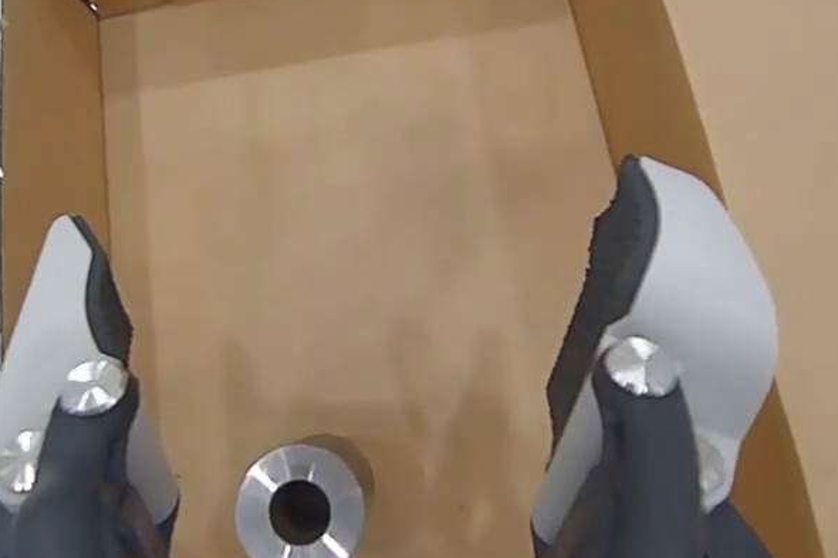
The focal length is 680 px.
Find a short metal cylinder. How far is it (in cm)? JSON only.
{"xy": [300, 506], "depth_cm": 20.0}
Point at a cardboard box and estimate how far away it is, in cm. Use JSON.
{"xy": [338, 94], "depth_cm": 27.8}
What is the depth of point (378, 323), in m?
0.25
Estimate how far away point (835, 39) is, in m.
0.23
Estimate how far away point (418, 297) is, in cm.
25.4
